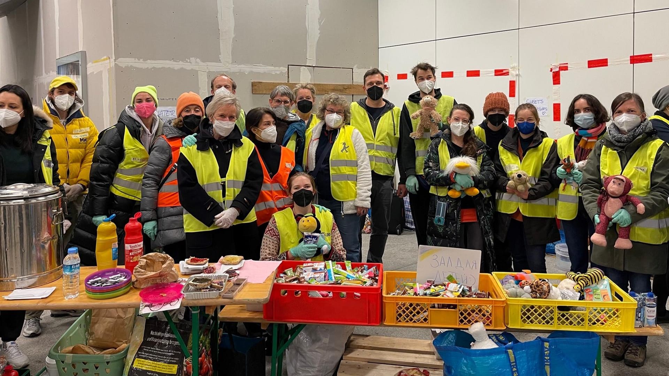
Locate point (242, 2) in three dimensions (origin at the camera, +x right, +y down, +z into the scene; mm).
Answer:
(-1173, -2361, 6211)

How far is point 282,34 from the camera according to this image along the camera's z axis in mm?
6594

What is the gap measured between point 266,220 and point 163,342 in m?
1.21

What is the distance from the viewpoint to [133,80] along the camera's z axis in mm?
5492

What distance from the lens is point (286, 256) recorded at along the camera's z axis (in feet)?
9.03

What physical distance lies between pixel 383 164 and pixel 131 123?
78.3 inches

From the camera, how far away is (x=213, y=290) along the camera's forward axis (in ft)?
6.81

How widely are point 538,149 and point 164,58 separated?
4.25m

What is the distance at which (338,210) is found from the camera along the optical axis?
12.2 feet

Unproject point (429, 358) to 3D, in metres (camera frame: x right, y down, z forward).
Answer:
(0.51, 0.92, 2.64)

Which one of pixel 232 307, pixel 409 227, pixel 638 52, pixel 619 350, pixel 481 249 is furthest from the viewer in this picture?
pixel 409 227

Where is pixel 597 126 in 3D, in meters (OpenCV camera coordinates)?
(1.83, -0.43, 3.40)

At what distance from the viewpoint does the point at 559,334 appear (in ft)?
7.52

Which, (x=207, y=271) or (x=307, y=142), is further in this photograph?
(x=307, y=142)

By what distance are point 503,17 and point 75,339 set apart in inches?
220

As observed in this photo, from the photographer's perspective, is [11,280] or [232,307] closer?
[11,280]

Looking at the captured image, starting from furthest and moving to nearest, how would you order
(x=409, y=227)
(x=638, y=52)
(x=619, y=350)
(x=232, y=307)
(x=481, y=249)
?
(x=409, y=227), (x=638, y=52), (x=481, y=249), (x=619, y=350), (x=232, y=307)

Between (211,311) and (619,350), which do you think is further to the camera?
(619,350)

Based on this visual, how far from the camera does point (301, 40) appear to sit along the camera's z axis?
267 inches

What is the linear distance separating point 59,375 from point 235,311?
945mm

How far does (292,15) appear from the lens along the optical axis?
6.66 meters

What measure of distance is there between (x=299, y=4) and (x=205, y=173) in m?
4.56

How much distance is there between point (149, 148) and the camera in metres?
3.41
